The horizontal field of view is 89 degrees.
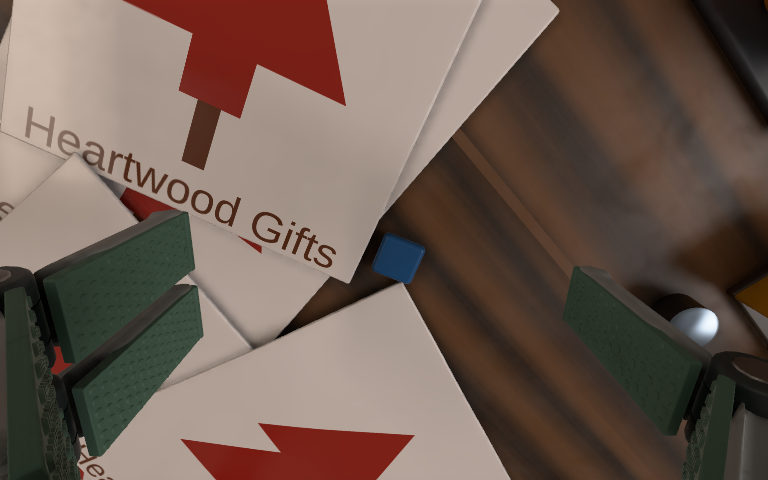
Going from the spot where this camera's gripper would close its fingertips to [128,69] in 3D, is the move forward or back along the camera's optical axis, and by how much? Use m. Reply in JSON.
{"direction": "forward", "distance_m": 0.035}

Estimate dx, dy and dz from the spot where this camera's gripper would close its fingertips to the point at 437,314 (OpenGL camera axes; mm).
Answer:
(35, -28, -77)

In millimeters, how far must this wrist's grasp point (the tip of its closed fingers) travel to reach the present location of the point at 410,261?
60

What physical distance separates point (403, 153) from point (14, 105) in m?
0.22

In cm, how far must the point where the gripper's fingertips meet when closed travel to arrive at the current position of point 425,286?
7.7

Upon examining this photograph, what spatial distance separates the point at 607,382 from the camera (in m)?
0.26

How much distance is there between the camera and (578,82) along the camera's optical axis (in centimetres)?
20.3

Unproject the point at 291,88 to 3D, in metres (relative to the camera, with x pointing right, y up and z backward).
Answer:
(-0.049, 0.080, -0.207)

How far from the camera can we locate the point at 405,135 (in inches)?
8.32

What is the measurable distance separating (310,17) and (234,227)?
0.402ft

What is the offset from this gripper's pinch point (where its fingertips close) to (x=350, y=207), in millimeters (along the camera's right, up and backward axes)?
(-19, 39, -52)

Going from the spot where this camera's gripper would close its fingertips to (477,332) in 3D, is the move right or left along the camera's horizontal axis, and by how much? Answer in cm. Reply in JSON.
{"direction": "right", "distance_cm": 6.1}

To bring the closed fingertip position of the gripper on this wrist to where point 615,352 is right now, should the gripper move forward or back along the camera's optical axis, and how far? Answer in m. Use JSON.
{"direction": "back", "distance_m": 0.035}

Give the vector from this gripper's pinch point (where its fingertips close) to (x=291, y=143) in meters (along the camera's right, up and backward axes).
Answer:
(-0.051, 0.073, -0.042)

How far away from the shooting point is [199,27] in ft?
0.66

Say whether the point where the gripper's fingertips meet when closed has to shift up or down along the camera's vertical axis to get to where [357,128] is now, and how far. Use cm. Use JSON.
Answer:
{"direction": "up", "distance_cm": 8.0}

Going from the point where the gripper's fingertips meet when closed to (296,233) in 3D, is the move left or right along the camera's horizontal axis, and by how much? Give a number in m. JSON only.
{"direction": "left", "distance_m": 0.052}

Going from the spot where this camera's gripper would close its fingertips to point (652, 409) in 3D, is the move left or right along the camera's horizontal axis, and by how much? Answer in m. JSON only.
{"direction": "right", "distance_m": 0.083}

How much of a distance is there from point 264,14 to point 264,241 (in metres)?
0.12

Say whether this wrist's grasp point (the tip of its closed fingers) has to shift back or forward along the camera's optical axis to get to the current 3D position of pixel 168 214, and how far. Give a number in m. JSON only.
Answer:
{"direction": "back", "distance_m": 0.020}
